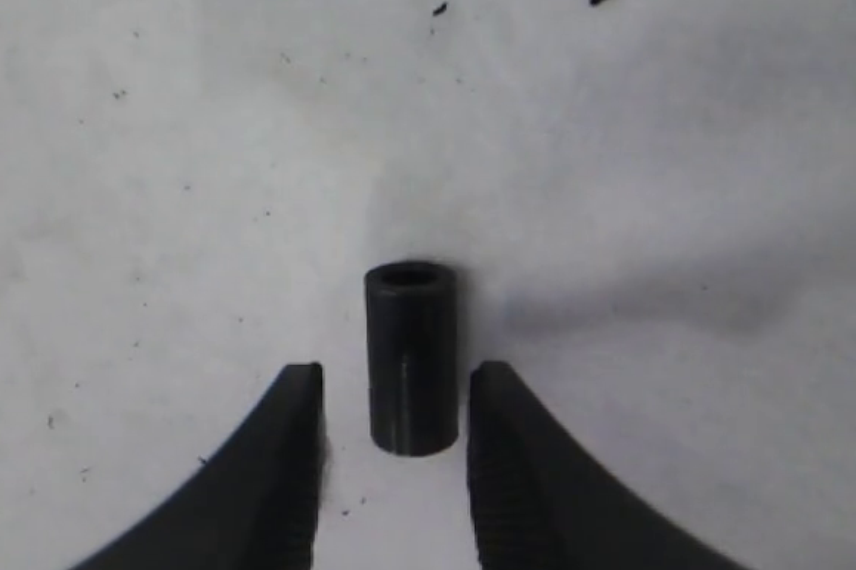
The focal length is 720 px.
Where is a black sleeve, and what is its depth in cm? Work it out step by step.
Pixel: (411, 358)
Edges: (412, 262), (412, 457)
Span in the image = 457 - 262 = 195 px
Real span ≈ 3.7 cm
Distance from the camera = focal length * real span / span in the image = 720 * 3.7 / 195 = 13.7 cm
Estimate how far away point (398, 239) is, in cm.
14.5
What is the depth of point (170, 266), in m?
0.161
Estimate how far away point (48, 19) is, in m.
0.154
